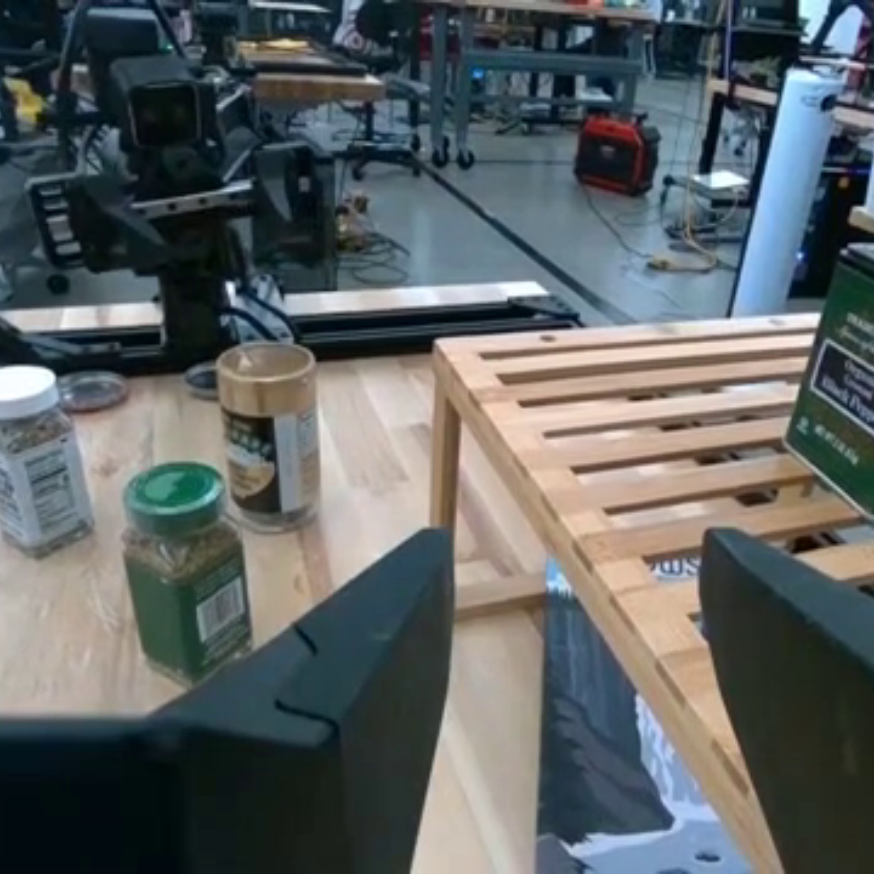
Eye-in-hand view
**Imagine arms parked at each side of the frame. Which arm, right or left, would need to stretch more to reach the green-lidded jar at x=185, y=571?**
Right

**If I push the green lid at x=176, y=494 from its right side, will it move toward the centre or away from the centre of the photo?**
Away from the centre

